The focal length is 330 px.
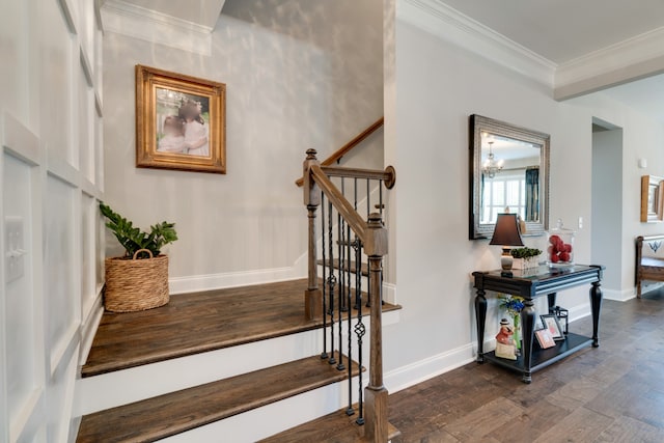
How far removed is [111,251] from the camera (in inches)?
98.0

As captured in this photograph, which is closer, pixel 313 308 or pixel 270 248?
pixel 313 308

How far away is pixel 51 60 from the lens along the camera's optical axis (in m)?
1.02

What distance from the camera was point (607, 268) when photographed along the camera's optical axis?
15.4 ft

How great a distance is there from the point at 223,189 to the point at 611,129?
519 cm

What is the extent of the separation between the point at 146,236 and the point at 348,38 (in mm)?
2820

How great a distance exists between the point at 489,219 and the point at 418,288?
0.97m

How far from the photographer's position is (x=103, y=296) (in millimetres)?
2195

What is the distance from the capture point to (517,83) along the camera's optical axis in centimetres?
313

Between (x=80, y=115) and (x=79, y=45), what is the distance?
30 centimetres

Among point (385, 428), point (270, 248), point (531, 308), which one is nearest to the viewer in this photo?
point (385, 428)

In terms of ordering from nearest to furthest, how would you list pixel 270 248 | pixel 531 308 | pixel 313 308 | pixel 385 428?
pixel 385 428 < pixel 313 308 < pixel 531 308 < pixel 270 248

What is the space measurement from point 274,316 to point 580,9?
3179mm

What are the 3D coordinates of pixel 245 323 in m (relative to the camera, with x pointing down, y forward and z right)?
(0.60, 1.97, -0.51)

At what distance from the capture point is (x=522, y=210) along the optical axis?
316 cm

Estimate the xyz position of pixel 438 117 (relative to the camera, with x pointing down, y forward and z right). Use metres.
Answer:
(-0.79, 2.54, 0.81)

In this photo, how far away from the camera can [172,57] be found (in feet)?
8.77

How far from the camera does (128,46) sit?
8.24ft

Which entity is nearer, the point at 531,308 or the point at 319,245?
the point at 531,308

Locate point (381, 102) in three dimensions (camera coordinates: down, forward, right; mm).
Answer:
(-1369, 3822, 566)

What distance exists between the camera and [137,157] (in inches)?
100.0

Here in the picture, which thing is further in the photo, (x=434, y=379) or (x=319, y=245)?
(x=319, y=245)

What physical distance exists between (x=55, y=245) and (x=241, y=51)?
2.48 meters
